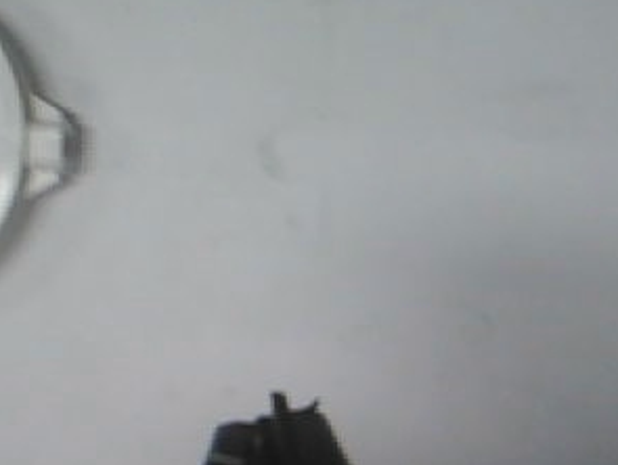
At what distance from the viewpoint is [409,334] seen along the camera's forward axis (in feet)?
1.10

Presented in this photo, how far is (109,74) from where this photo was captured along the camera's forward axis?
351 millimetres

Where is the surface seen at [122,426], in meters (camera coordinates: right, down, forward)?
(-0.063, 0.065, 0.345)

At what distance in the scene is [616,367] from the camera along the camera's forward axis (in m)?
0.33

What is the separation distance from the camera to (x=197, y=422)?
0.34m

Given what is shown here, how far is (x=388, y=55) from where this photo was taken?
0.34 meters

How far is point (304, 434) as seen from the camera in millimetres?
108

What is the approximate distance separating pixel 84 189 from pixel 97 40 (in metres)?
0.05

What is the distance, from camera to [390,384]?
0.34 meters

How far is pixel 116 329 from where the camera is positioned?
0.35 metres

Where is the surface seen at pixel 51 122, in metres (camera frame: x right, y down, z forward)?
(-0.086, -0.037, 0.341)

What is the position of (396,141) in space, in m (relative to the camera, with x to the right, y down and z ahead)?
(0.029, -0.030, 0.339)

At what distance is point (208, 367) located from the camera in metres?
0.34

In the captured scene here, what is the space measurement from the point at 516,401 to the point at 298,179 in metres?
0.10

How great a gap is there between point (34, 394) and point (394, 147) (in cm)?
14.7

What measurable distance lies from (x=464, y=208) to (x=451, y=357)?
0.05 m

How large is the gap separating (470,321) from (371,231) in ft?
0.14

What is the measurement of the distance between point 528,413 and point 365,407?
5.1cm
